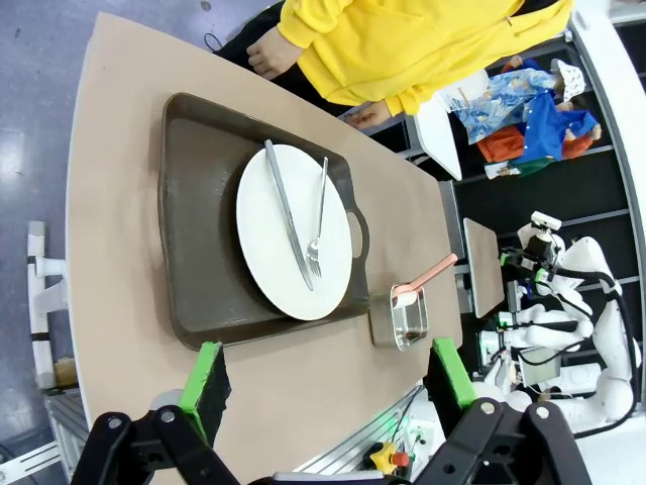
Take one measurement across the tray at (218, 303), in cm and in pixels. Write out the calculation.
Real size ≈ 28.0 cm
Opposite edges: (250, 118), (277, 333)
Size in pixels = √((277 − 250)² + (333 − 118)²) = 217 px
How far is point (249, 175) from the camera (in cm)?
45.6
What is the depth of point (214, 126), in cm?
44.0
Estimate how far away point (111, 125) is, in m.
0.323
